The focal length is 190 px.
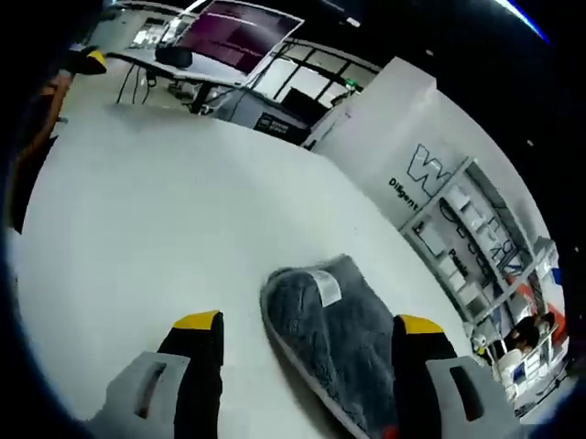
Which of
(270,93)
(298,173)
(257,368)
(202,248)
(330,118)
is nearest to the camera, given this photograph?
(257,368)

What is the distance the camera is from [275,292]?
178 millimetres

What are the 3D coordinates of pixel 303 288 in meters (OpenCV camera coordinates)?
(-0.001, 0.060, 0.187)

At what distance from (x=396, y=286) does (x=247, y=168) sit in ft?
1.40

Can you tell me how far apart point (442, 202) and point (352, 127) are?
1613mm

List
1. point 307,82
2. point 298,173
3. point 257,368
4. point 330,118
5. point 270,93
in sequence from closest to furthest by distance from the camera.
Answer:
point 257,368
point 298,173
point 330,118
point 307,82
point 270,93

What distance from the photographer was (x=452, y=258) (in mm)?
2077

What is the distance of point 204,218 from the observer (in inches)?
7.98

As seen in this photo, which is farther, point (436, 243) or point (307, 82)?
point (307, 82)

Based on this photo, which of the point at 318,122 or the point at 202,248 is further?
the point at 318,122

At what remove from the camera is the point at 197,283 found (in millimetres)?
145

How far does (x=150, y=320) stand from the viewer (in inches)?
3.72

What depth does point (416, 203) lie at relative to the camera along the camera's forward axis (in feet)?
7.53

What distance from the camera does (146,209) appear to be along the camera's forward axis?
0.493 ft

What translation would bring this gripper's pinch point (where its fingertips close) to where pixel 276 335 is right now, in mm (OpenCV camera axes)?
(-36, 37, 21)

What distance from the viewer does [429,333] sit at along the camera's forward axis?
7.1cm

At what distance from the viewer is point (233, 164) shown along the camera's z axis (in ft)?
1.09

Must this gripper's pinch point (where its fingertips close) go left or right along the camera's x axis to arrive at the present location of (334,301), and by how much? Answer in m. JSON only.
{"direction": "right", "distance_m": 0.022}

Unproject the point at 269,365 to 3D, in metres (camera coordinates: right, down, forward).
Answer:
(-0.029, 0.116, 0.131)

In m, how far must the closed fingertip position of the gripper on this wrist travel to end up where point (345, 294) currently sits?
0.10

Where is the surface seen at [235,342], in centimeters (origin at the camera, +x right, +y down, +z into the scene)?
(-5.6, 9.3, 13.0)

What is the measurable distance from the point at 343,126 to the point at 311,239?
103.02 inches

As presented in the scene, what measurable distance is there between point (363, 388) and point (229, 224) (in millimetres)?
231

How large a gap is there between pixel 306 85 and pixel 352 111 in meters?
1.79

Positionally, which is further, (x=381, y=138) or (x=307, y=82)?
(x=307, y=82)

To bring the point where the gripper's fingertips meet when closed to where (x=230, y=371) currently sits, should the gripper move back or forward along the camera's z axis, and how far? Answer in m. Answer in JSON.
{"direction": "back", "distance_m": 0.020}

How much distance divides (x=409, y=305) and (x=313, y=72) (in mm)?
4451
